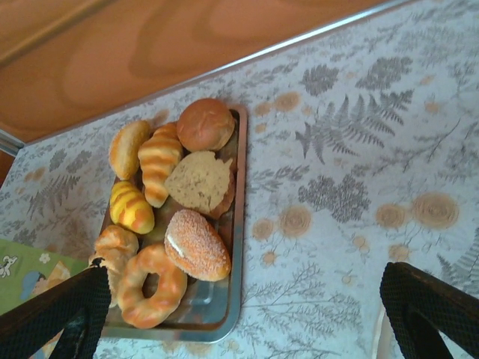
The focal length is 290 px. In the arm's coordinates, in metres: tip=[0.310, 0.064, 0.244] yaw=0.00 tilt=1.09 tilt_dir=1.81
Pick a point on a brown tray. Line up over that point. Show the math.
Brown tray: pixel (238, 247)
Going straight down, the gripper lands at: (350, 335)
Offset right in the image ≈ -0.111 m
Offset up in the image ≈ 0.103 m
Image right, in the arm's axes = (cos(yaw), sin(yaw)) = (cos(0.00), sin(0.00)) = (1.000, 0.000)
Image up, in the arm's axes = (-sin(yaw), cos(yaw)) = (0.000, 1.000)
Move = offset right × image right + offset up × image up = -0.111 × (1.000, 0.000) + 0.103 × (0.000, 1.000) = (-0.111, 0.103) m
Goal = tip + move = (0.310, 0.064) + (-0.111, 0.103) = (0.199, 0.167) m
Distance to move = √((-0.111)² + 0.103²) = 0.151 m
Already lined up (within 0.02 m)? 0.151 ≥ 0.02, so no
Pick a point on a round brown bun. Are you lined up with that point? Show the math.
Round brown bun: pixel (204, 123)
Going straight down, the gripper lands at: (350, 335)
Offset right in the image ≈ -0.143 m
Offset up in the image ≈ 0.284 m
Image right, in the arm's axes = (cos(yaw), sin(yaw)) = (cos(0.00), sin(0.00)) = (1.000, 0.000)
Image up, in the arm's axes = (-sin(yaw), cos(yaw)) = (0.000, 1.000)
Move = offset right × image right + offset up × image up = -0.143 × (1.000, 0.000) + 0.284 × (0.000, 1.000) = (-0.143, 0.284) m
Goal = tip + move = (0.310, 0.064) + (-0.143, 0.284) = (0.167, 0.348) m
Distance to move = √((-0.143)² + 0.284²) = 0.318 m
Lined up (within 0.02 m)? 0.318 ≥ 0.02, so no
